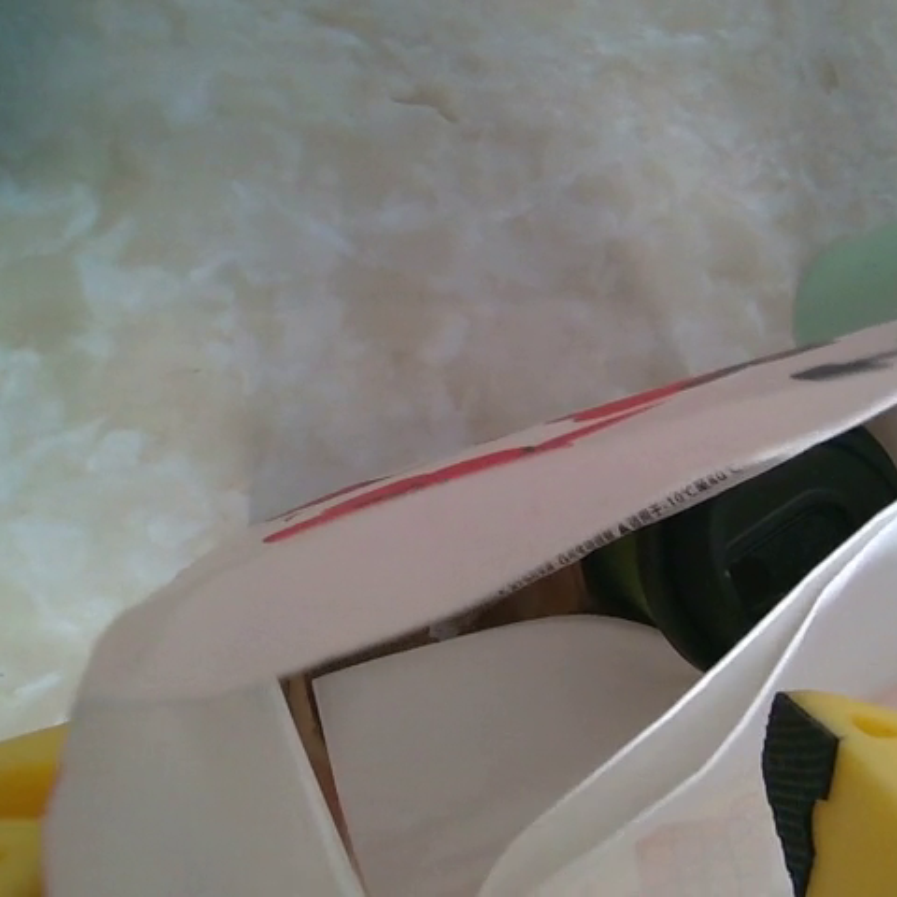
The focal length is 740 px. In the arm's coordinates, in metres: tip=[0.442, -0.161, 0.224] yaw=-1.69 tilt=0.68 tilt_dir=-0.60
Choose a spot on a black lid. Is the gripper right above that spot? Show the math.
Black lid: pixel (720, 561)
Going straight down, the gripper lands at: (325, 606)
Offset right in the image ~ 0.093 m
Offset up in the image ~ 0.020 m
Image right, in the arm's axes = (cos(yaw), sin(yaw)) = (cos(-1.69), sin(-1.69)) = (-0.119, -0.993)
Image up, in the arm's axes = (-sin(yaw), cos(yaw)) = (0.993, -0.119)
Move = offset right * image right + offset up * image up = 0.093 * (-0.119, -0.993) + 0.020 * (0.993, -0.119) = (0.009, -0.095) m
Target = tip + move = (0.442, -0.161) + (0.009, -0.095) = (0.451, -0.256) m
Distance to move = sqrt(0.009**2 + (-0.095)**2) = 0.095 m
Lined up (within 0.02 m)? 0.095 >= 0.02, so no
